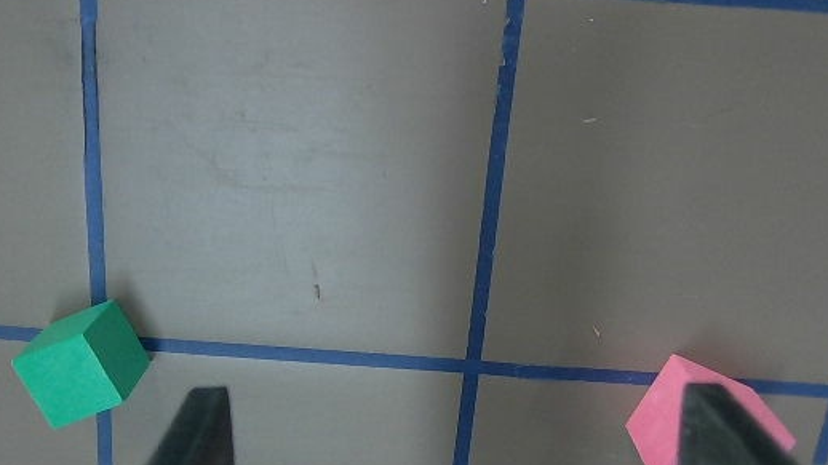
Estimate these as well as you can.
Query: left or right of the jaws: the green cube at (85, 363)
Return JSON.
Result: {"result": "left"}
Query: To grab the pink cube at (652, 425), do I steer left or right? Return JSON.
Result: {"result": "right"}
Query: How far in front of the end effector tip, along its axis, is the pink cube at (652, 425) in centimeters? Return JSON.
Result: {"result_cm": 27.6}
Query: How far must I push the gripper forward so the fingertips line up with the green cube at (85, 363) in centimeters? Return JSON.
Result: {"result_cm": 24.8}
